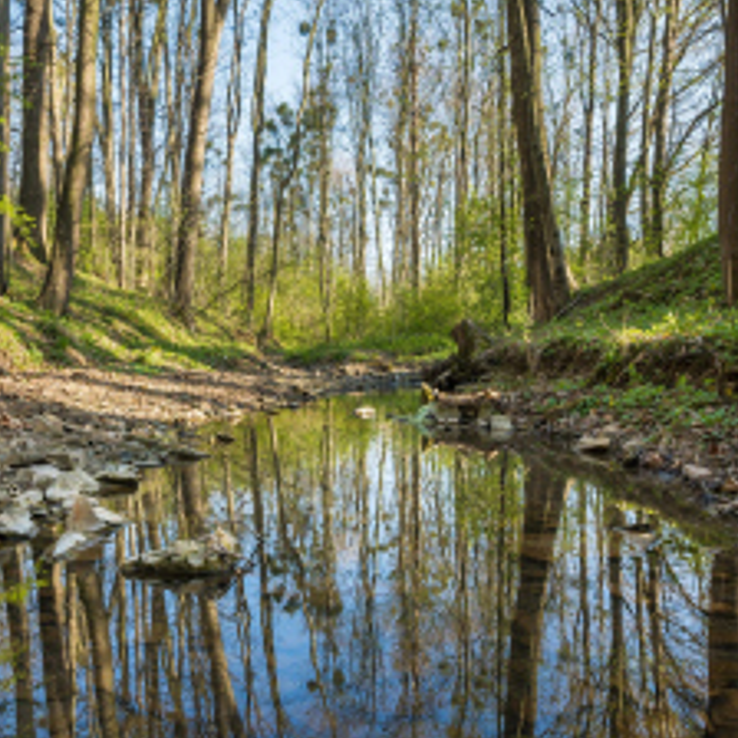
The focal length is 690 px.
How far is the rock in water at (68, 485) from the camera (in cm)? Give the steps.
Endpoints: (44, 492), (100, 485)
True span ~ 40.1 cm
Span in the image = sqrt((100 - 44)**2 + (492 - 485)**2) = 56 px
Distance = focal length * true span / span in the image = 690 * 40.1 / 56 = 494.1 cm
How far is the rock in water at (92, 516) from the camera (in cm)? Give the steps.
Endpoints: (68, 510), (123, 523)
True span ~ 32.8 cm
Span in the image = sqrt((123 - 68)**2 + (523 - 510)**2) = 57 px
Distance = focal length * true span / span in the image = 690 * 32.8 / 57 = 397.1 cm
